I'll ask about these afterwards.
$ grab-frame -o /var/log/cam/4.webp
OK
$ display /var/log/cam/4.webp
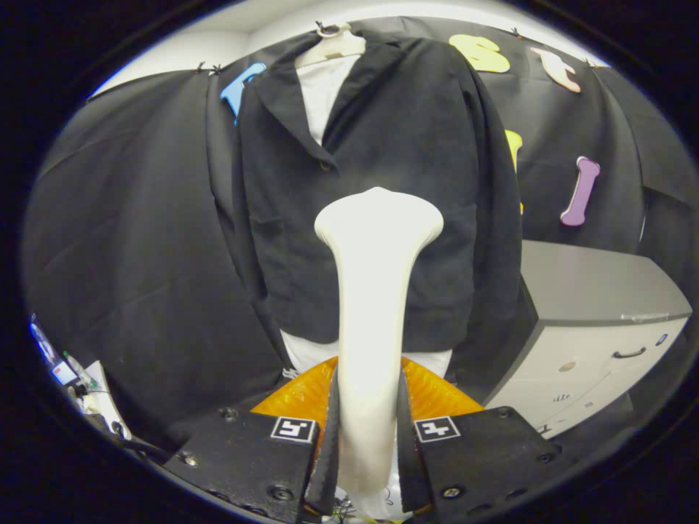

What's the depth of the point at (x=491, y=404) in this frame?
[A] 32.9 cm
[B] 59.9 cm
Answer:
A
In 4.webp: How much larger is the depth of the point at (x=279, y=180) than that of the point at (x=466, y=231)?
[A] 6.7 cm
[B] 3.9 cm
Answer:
A
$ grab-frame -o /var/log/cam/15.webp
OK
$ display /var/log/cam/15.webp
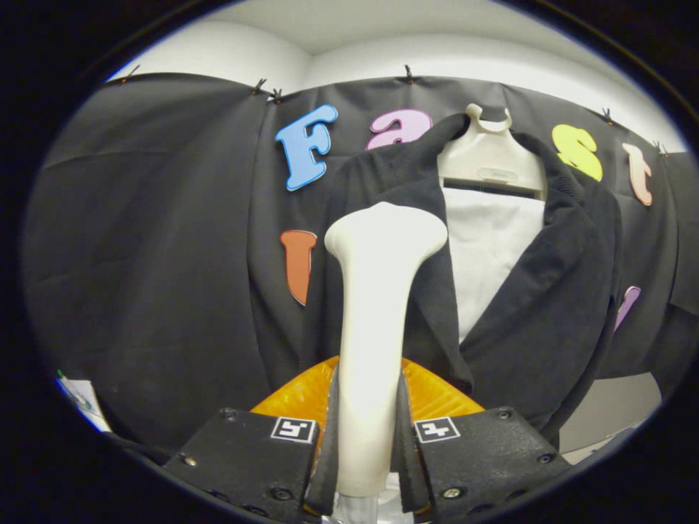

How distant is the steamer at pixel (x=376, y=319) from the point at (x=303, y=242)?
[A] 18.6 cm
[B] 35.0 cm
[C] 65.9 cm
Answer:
C
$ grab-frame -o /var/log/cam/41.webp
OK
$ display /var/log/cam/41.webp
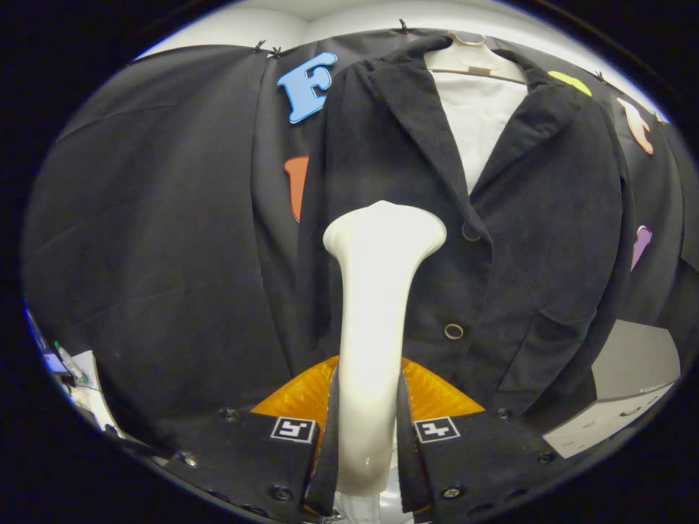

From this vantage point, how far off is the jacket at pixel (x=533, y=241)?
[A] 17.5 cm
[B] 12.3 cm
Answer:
A
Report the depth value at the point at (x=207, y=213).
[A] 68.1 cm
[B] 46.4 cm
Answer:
A
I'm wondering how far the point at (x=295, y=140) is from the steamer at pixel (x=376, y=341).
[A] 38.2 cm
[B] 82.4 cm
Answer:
B
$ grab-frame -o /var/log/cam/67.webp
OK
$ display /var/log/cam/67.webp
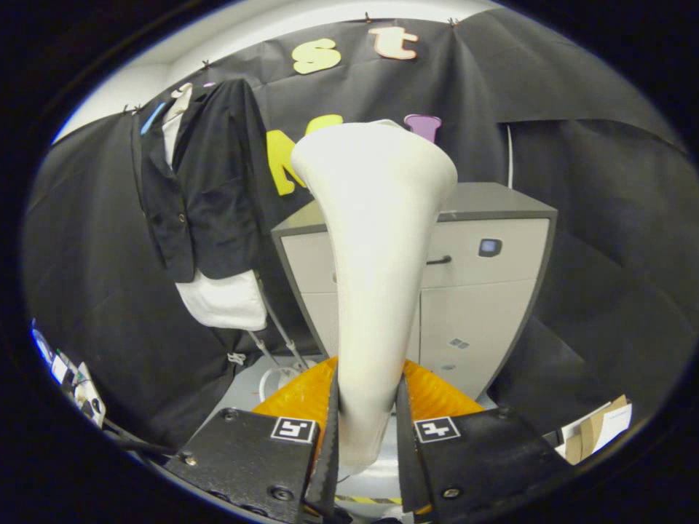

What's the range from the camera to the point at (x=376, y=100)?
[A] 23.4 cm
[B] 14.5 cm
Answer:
A
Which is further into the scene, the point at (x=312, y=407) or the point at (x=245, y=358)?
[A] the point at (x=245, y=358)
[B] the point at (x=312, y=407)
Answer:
A
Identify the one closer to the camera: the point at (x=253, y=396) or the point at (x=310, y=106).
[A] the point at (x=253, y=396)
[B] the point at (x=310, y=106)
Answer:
B
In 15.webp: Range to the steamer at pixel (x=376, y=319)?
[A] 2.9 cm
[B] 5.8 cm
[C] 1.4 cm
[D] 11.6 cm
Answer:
D
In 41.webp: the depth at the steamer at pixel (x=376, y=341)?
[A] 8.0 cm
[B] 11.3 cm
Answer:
B
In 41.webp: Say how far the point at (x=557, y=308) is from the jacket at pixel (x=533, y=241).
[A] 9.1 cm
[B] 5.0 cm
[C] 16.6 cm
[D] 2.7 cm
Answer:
A
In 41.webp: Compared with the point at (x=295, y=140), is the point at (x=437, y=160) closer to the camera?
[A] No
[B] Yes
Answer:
B
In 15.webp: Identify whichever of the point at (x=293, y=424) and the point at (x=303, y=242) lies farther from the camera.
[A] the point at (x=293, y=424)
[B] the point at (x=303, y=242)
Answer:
B
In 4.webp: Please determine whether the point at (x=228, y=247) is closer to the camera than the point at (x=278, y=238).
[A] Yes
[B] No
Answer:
B
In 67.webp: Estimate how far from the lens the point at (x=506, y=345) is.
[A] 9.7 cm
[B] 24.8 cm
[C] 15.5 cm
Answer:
C
